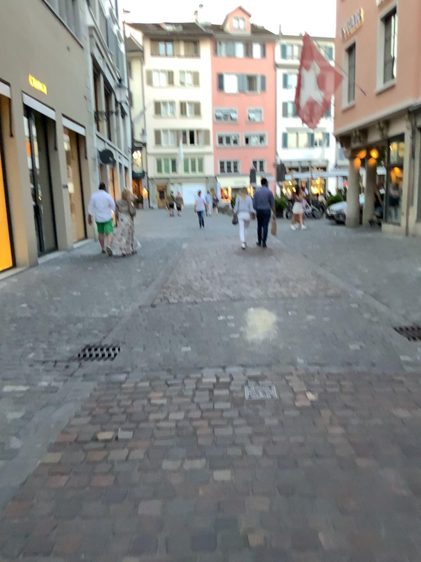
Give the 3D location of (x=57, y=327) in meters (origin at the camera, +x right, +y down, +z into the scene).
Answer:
(-1.62, 0.56, 4.96)

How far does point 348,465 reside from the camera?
2.25 meters

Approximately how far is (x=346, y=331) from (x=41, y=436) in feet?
9.42

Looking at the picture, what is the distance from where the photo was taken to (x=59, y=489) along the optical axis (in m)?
2.18

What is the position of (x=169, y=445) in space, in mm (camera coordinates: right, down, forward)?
(-219, 916, 2502)

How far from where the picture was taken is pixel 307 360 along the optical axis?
12.3 ft

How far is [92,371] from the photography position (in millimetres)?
3754

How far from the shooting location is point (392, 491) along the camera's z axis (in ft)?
6.72

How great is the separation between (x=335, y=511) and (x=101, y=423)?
1.48 m

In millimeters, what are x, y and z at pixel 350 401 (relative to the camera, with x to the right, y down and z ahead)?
(899, 807, 2965)

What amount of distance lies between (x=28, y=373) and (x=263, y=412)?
1995 mm

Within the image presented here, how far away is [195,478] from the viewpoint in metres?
2.19

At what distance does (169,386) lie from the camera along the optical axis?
3.34 metres

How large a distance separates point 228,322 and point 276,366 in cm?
123

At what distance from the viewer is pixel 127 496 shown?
6.84ft

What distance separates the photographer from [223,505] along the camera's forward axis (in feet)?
6.53

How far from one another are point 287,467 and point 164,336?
96.8 inches
